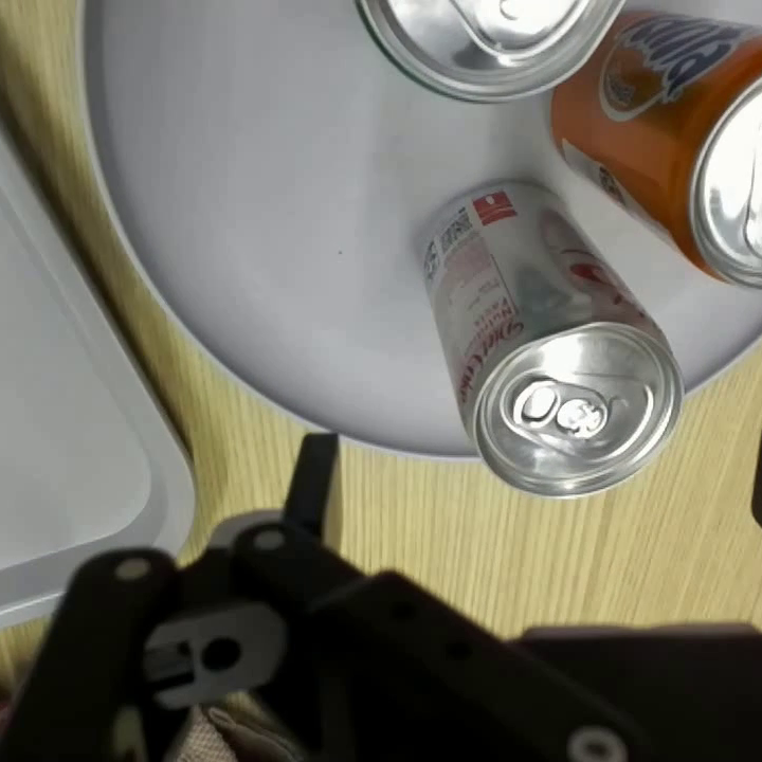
The estimated width of the silver Diet Coke can near (477,279) is 5 cm.
The straight-line distance between the Sprite can near (504,41) and the silver Diet Coke can near (477,279) is 8 cm.
Of the two, the silver Diet Coke can near (477,279) and the Sprite can near (504,41), the one nearest the camera is the Sprite can.
